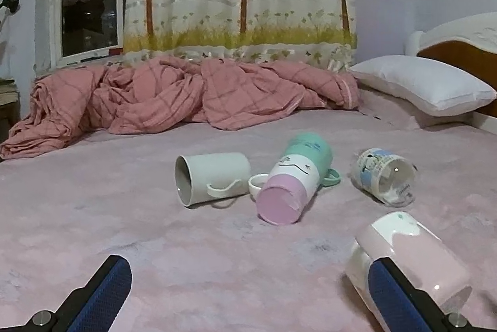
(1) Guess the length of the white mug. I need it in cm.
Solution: 12.8 cm
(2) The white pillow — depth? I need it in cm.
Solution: 84.0 cm
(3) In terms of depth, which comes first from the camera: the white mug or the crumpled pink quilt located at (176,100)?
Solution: The white mug
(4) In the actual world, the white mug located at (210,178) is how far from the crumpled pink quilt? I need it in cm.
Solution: 70.1 cm
